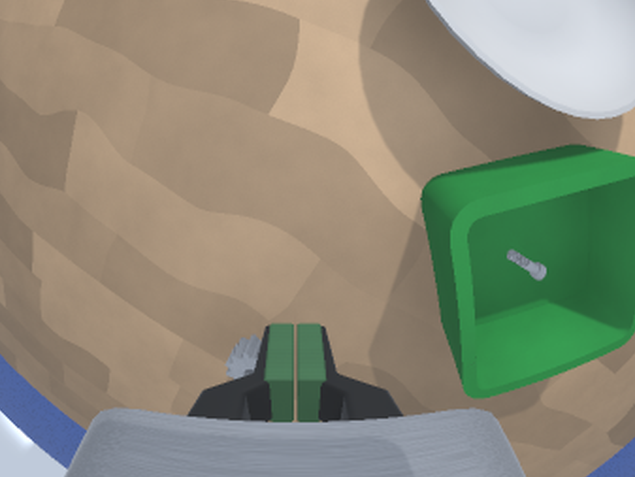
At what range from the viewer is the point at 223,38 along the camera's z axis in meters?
0.140

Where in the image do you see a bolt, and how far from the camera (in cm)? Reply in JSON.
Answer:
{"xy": [534, 266], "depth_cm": 15.3}

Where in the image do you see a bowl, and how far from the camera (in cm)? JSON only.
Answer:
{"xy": [524, 6], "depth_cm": 11.1}

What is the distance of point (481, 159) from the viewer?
14.8 cm

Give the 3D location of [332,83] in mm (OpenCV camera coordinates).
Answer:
(8, -76, 144)

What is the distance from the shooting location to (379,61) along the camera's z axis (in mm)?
138

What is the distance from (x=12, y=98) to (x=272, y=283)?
26.8cm

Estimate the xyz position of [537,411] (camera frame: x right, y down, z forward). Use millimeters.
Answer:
(196, 146, 203)

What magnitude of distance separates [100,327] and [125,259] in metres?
0.086

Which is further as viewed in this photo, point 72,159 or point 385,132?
point 72,159

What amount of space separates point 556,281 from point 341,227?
0.142 meters

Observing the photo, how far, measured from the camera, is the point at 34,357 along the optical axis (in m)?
0.268

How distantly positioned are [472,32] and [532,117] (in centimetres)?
5.6

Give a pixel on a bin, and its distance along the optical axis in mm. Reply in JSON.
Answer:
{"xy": [553, 234], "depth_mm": 152}

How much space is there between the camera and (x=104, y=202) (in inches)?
7.11

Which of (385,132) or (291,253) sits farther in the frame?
(291,253)

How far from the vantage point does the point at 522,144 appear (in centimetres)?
14.1

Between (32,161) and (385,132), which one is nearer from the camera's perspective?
(385,132)

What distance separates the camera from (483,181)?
4.68 inches

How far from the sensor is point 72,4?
132mm
